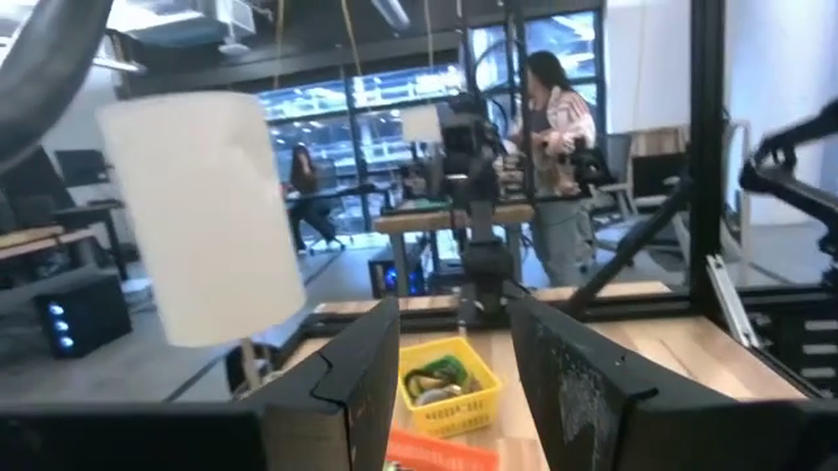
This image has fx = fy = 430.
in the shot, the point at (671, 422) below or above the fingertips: below
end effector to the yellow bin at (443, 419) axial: 301mm
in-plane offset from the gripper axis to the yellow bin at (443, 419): 14mm right and 316mm down
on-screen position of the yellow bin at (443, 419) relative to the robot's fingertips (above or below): below
